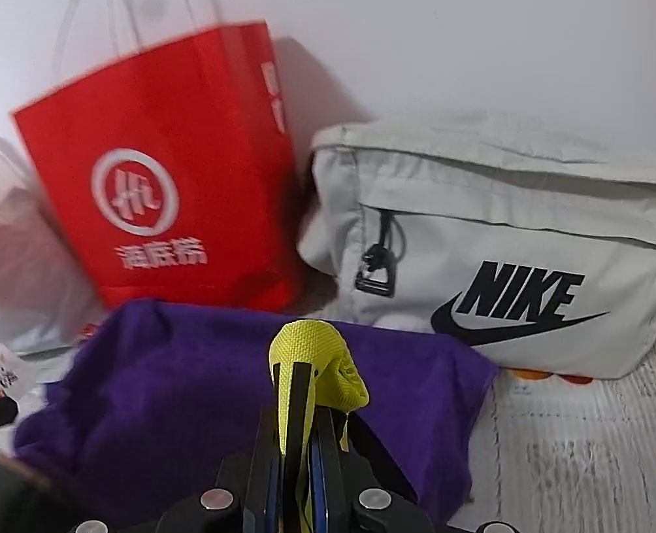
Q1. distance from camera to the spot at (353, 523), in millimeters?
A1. 68

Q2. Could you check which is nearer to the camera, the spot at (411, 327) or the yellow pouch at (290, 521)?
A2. yellow pouch at (290, 521)

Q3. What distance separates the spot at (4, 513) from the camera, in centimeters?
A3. 16.8

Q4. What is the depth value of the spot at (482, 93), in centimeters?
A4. 35.6

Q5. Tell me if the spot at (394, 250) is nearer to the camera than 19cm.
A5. no

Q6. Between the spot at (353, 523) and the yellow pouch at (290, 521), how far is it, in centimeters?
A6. 2.4

